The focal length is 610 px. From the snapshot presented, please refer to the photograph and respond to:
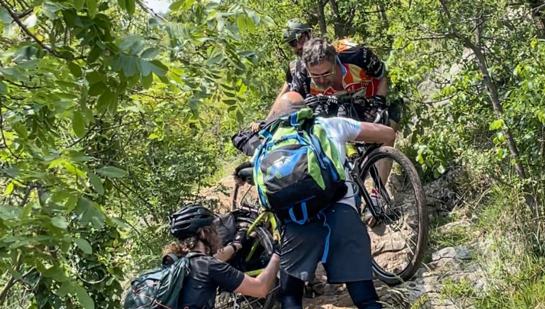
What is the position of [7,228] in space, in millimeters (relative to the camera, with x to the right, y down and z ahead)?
(-1220, 339, 2803)

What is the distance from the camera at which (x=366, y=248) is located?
3.84 metres

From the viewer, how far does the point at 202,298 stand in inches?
154

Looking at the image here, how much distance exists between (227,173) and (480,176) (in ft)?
24.5

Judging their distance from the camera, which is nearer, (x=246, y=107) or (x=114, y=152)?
(x=114, y=152)

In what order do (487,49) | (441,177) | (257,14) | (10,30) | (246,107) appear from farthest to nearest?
1. (246,107)
2. (441,177)
3. (487,49)
4. (257,14)
5. (10,30)

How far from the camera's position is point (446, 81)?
511 centimetres

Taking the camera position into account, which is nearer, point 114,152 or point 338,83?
point 338,83

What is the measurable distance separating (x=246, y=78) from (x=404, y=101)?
2554 millimetres

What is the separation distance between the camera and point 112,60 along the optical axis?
240 cm

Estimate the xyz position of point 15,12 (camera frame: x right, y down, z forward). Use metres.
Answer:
(-1.25, -0.69, 2.94)

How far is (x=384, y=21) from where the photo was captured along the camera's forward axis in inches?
269

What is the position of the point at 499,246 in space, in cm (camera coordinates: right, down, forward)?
(160, 65, 438)

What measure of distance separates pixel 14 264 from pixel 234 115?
1.59 m

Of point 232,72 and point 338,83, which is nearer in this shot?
point 232,72

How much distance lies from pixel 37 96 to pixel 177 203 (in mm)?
4121

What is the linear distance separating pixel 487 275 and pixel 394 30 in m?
1.96

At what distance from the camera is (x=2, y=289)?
5907 millimetres

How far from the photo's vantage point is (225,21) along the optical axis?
299cm

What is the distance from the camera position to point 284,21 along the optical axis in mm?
7511

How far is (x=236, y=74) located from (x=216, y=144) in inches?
203

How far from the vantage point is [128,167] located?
6692 millimetres

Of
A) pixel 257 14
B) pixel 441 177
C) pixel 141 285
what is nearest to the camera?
pixel 257 14
